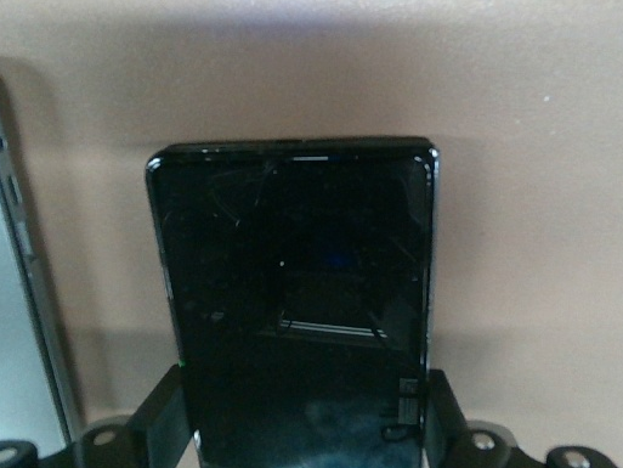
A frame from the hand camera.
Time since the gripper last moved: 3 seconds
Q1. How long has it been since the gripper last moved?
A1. 3 seconds

Q2. What depth would a depth sensor at the camera report for the phone at pixel (x=298, y=323)? Reply in plain English.
A2. The camera is 12.2 cm from the phone at pixel (x=298, y=323).

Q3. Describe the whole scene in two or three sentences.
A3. A glossy black smartphone lies on a plain beige surface, with dark gripper parts reaching in from the bottom of the view. Part of another flat, grayish device is visible at the left edge. Faint reflections and marks show on the black phone.

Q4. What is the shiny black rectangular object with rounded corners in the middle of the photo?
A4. It looks like a smartphone.

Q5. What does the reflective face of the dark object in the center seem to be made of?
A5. Smooth, glossy glass

